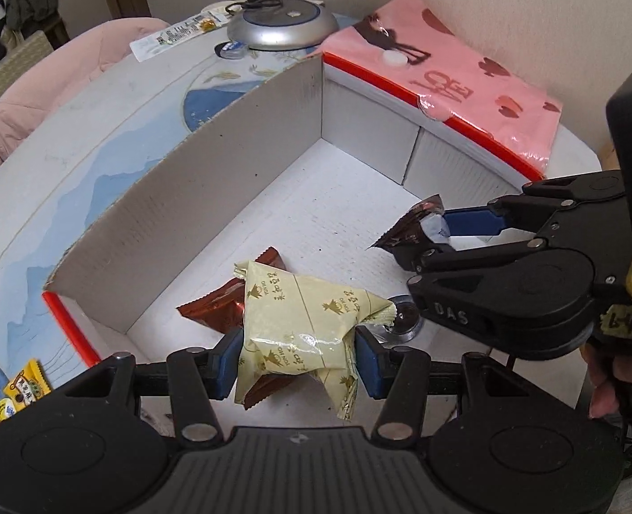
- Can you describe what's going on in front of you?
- My gripper's jaws are around a wrapped packet above an open white box with red edges, which sits on a table. Another black gripper reaches in from the right, next to a brown wrapper. A pink bag and a silver, rounded device are on the table behind the box.
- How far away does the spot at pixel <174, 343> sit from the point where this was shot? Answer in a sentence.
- The camera sees the spot at pixel <174, 343> at a depth of 9.7 in.
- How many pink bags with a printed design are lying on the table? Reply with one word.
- One
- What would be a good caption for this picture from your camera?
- Two black grippers handle wrapped snacks at an open box on a table.
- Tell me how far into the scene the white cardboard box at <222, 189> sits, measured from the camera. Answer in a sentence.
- The range from the camera to the white cardboard box at <222, 189> is 10.1 in.
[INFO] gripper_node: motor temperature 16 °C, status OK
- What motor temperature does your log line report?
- The log line reports a motor temperature of 16 °C.
